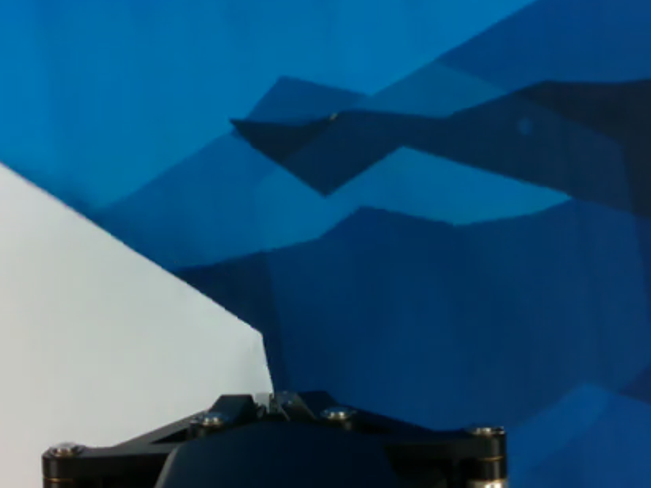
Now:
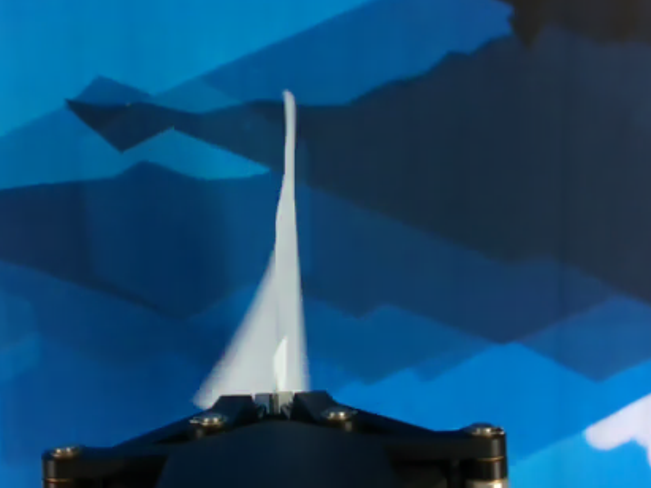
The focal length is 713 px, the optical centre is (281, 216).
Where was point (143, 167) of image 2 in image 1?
[361, 216]
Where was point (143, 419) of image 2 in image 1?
out of view
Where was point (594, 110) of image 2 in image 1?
out of view
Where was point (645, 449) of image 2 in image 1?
out of view
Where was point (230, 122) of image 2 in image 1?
[494, 127]
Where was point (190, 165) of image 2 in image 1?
[436, 203]
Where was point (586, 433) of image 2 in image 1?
out of view
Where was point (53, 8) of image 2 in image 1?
out of view
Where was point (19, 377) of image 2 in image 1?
out of view
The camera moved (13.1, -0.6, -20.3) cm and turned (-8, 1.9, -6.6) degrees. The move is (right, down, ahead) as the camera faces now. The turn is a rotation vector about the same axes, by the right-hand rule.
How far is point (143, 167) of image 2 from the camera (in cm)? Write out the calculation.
In image 1: (361, 216)
Lens distortion: small
Corrected for the turn = (361, 216) rotated by (8, -1.9, 6.6) degrees = (343, 124)
Disparity in x = 343 − 143 = 200 px
Pixels from centre = 343 − 281 = 62 px
Depth = (focal length × move right − pixels from centre × move ahead) ÷ disparity = (713 × 13.1 − 62 × (-20.3)) ÷ 200 = (9340.3 − (-1258.6)) ÷ 200 = 10598.9 ÷ 200 = 53.0 cm
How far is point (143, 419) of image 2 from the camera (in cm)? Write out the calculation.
In image 1: out of view, so can't triangulate
Estimated depth ≈ 57.2 cm
